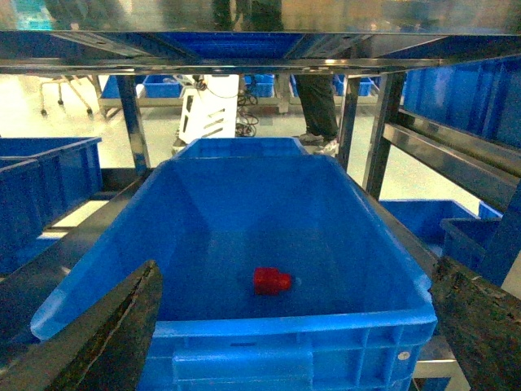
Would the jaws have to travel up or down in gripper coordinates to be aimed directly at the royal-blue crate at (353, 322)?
down
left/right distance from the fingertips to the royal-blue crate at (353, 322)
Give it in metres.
0.055 m to the right
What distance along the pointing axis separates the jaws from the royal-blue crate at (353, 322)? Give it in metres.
0.089 m
